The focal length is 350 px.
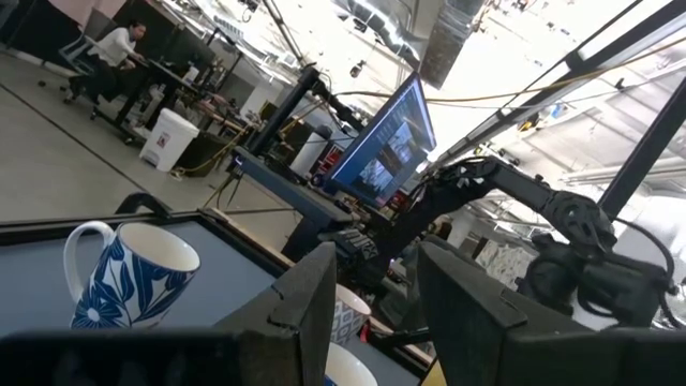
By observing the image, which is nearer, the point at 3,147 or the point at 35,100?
the point at 3,147

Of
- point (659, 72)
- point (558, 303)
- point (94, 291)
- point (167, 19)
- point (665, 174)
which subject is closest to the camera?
point (94, 291)

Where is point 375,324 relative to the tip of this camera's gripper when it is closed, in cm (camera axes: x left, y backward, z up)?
(-6.1, -71.8, -28.7)

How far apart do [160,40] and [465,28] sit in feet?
10.854

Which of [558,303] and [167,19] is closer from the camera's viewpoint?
[558,303]

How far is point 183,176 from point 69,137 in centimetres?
113.3

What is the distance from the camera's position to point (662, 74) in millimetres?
2510

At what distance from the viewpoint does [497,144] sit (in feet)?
14.626

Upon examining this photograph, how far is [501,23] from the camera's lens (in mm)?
3031

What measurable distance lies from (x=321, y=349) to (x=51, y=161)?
10.517 ft

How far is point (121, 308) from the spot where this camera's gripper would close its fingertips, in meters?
0.276

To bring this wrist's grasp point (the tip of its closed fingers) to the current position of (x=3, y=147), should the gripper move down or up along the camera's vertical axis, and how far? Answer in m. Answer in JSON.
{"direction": "up", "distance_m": 0.339}

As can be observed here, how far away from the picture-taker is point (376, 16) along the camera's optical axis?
11.618 feet

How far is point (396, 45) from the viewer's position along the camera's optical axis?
3608mm

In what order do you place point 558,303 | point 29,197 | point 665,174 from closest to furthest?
point 558,303 < point 29,197 < point 665,174

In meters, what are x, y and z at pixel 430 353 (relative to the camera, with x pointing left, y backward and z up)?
(-0.209, -0.858, -0.390)

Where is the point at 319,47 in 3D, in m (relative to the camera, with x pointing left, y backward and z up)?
(0.338, -4.470, 1.918)

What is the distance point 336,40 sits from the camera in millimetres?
4460

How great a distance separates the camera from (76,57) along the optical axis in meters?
3.619

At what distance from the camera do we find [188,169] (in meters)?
3.804

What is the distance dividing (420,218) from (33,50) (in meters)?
4.753

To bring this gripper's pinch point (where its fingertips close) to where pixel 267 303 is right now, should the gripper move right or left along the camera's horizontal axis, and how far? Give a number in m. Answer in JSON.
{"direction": "left", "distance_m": 0.025}

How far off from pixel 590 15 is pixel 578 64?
534mm

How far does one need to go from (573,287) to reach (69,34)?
4.998 m

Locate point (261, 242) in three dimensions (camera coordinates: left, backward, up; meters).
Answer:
(0.206, -0.839, -0.113)

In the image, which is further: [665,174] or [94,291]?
[665,174]

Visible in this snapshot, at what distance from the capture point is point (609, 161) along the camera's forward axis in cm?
361.0
